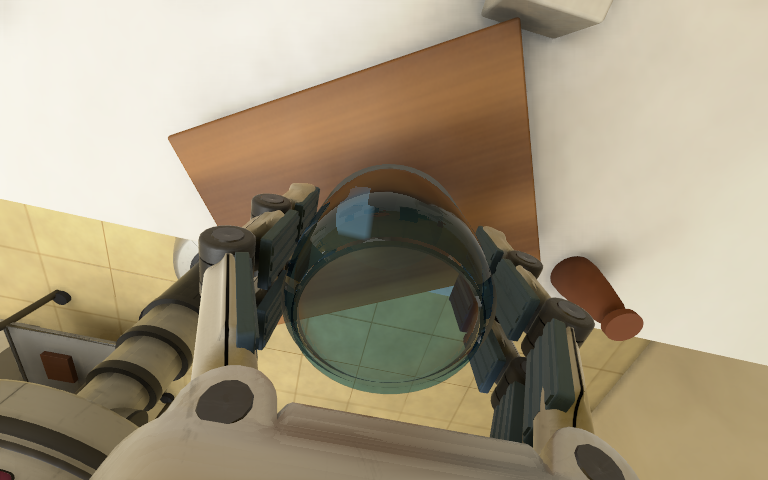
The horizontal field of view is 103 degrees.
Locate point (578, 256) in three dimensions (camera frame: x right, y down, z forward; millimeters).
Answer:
(164, 14, 257)

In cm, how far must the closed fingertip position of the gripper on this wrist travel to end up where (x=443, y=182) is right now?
8.0

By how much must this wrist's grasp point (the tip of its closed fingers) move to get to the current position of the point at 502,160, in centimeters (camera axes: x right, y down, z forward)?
(7.3, -6.1, 4.5)

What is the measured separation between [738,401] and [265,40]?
5.861 feet

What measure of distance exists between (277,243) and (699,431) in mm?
1844

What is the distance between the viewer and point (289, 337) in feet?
4.97

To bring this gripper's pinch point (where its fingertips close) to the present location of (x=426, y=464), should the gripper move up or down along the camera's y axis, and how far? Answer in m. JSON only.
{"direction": "down", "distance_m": 0.022}

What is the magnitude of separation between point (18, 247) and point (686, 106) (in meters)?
2.12

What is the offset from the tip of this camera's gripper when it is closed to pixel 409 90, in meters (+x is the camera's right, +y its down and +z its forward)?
(0.012, -0.098, 0.029)

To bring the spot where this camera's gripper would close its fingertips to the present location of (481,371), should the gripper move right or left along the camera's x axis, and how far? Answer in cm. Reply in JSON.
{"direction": "right", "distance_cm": 3.6}

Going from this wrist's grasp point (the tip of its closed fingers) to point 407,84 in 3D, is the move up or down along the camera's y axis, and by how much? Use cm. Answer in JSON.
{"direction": "up", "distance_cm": 10.0}

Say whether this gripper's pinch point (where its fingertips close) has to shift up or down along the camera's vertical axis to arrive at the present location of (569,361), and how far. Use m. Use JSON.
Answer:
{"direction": "down", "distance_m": 0.020}

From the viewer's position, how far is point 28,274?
1390 mm

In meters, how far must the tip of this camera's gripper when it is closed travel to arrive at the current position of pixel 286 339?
1.53

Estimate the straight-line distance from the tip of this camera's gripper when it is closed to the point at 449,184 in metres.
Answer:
0.08

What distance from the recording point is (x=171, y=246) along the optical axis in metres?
1.31

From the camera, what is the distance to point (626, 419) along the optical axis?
1493 millimetres

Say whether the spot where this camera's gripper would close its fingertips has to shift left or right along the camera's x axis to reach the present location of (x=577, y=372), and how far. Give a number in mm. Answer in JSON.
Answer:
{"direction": "right", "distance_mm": 44}

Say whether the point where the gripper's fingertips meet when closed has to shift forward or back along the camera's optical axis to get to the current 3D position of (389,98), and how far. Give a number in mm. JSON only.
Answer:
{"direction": "forward", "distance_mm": 31}

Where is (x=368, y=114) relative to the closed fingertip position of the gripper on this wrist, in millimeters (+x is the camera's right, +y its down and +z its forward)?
(-12, -86, 36)
